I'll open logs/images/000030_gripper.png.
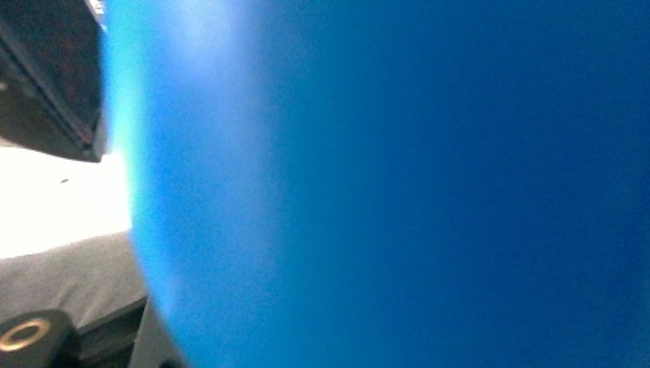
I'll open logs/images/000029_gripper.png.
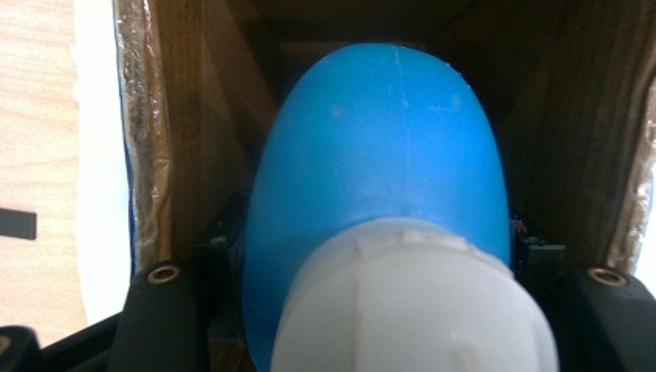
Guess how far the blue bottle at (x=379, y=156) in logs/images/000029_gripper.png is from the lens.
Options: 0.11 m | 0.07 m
0.07 m

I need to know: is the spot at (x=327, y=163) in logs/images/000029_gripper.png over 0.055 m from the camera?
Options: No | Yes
Yes

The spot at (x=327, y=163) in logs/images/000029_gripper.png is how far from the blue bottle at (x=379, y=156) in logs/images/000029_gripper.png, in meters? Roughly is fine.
0.01 m

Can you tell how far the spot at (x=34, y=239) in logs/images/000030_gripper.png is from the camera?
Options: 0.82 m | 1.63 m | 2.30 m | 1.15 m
0.82 m

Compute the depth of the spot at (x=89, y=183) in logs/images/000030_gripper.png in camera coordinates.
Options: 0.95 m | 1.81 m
0.95 m

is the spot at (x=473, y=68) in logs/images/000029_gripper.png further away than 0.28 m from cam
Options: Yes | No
No

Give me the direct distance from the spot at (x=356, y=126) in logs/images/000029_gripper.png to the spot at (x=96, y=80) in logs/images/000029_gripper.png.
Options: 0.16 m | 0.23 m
0.23 m

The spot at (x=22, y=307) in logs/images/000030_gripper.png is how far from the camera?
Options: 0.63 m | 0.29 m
0.29 m

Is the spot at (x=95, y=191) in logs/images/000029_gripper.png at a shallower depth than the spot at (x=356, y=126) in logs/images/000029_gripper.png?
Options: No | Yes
No

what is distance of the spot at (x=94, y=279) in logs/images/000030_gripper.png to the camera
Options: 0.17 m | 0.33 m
0.33 m

